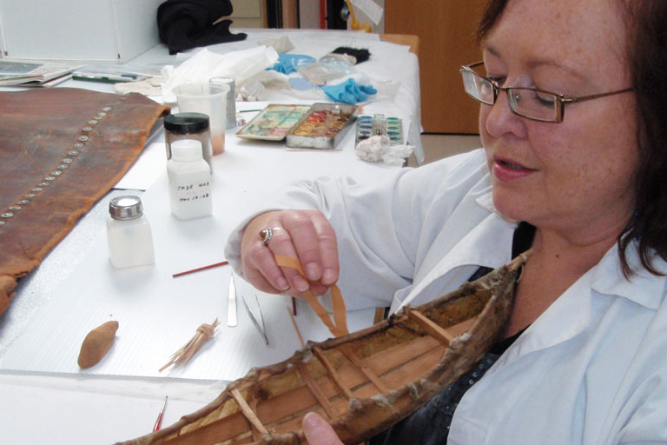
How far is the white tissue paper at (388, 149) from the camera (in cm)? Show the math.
Opposite edges: (355, 145), (412, 154)
Actual span: about 18.9 cm
Span in pixels = sqrt((412 - 355)^2 + (154 - 145)^2) = 58 px
Focal length: about 680 px
Depth = focal length * actual span / span in pixels = 680 * 18.9 / 58 = 221.6 cm
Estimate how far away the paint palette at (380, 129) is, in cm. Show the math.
Opposite edges: (355, 130), (403, 128)
Actual span: about 17.0 cm
Span in pixels = sqrt((403 - 355)^2 + (130 - 128)^2) = 48 px
Depth = focal length * actual span / span in pixels = 680 * 17.0 / 48 = 240.8 cm
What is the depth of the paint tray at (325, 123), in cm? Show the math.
Opposite edges: (286, 145), (356, 107)
Actual span: about 28.7 cm
Span in pixels = sqrt((356 - 286)^2 + (145 - 107)^2) = 80 px
Depth = focal length * actual span / span in pixels = 680 * 28.7 / 80 = 243.9 cm
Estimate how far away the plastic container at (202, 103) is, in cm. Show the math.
Opposite edges: (213, 83), (213, 155)
Actual span: about 24.0 cm
Span in pixels = 155 - 83 = 72 px
Depth = focal length * actual span / span in pixels = 680 * 24.0 / 72 = 226.7 cm
